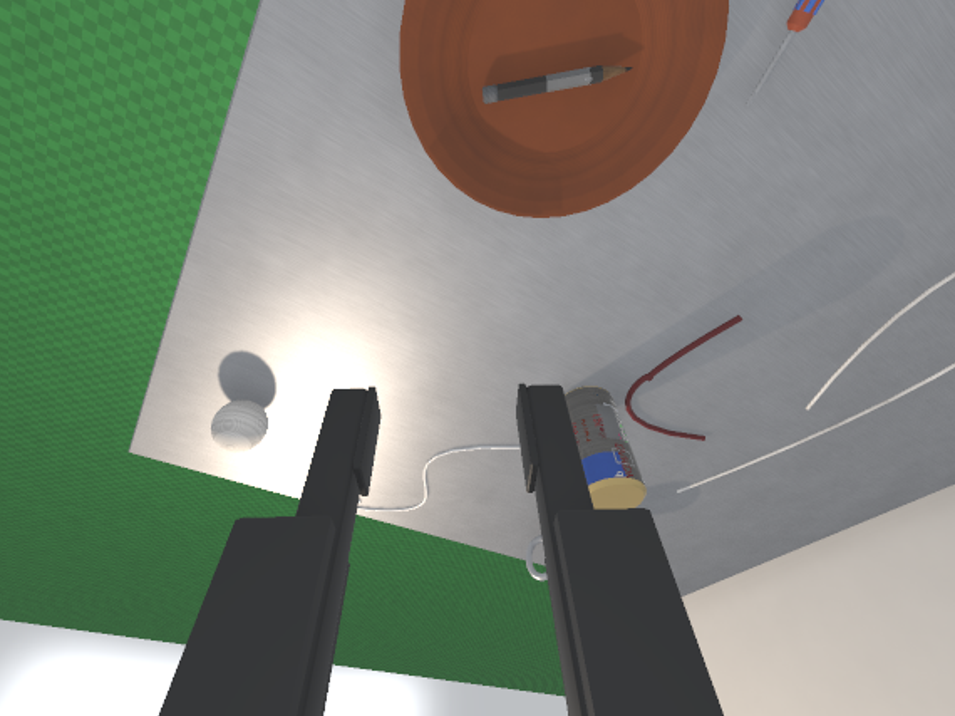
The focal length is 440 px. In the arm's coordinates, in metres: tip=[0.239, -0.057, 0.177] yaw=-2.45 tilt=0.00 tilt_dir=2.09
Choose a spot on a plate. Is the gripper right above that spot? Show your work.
Plate: pixel (557, 22)
Where the gripper would land: (451, 166)
Error right in the picture ≈ 0.070 m
Error up in the picture ≈ 0.084 m
Picture right, in the arm's axes = (cos(yaw), sin(yaw)) = (cos(-2.45), sin(-2.45)) = (-0.770, -0.638)
Picture up, in the arm's axes = (-sin(yaw), cos(yaw)) = (0.638, -0.770)
Move = error right · picture right + error up · picture up = 0.070 · (-0.770, -0.638) + 0.084 · (0.638, -0.770) = (0.000, -0.109) m
Target = tip + move = (0.239, -0.057) + (0.000, -0.109) = (0.239, -0.166) m
Distance to move = √(0.000² + (-0.109)²) = 0.109 m
Lined up (within 0.02 m)? 0.109 ≥ 0.02, so no
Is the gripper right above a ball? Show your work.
Ball: pixel (240, 426)
Where the gripper would land: (451, 166)
Error right in the picture ≈ -0.230 m
Error up in the picture ≈ -0.263 m
Picture right, in the arm's axes = (cos(yaw), sin(yaw)) = (cos(-2.45), sin(-2.45)) = (-0.770, -0.638)
Picture up, in the arm's axes = (-sin(yaw), cos(yaw)) = (0.638, -0.770)
Move = error right · picture right + error up · picture up = -0.230 · (-0.770, -0.638) + (-0.263) · (0.638, -0.770) = (0.009, 0.349) m
Target = tip + move = (0.239, -0.057) + (0.009, 0.349) = (0.248, 0.292) m
Distance to move = √(0.009² + 0.349²) = 0.349 m
Lined up (within 0.02 m)? 0.349 ≥ 0.02, so no
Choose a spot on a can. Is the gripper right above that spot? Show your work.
Can: pixel (605, 450)
Where the gripper would land: (451, 166)
Error right in the picture ≈ 0.144 m
Error up in the picture ≈ -0.258 m
Picture right, in the arm's axes = (cos(yaw), sin(yaw)) = (cos(-2.45), sin(-2.45)) = (-0.770, -0.638)
Picture up, in the arm's axes = (-sin(yaw), cos(yaw)) = (0.638, -0.770)
Move = error right · picture right + error up · picture up = 0.144 · (-0.770, -0.638) + (-0.258) · (0.638, -0.770) = (-0.275, 0.107) m
Target = tip + move = (0.239, -0.057) + (-0.275, 0.107) = (-0.036, 0.050) m
Distance to move = √((-0.275)² + 0.107²) = 0.295 m
Lined up (within 0.02 m)? 0.295 ≥ 0.02, so no
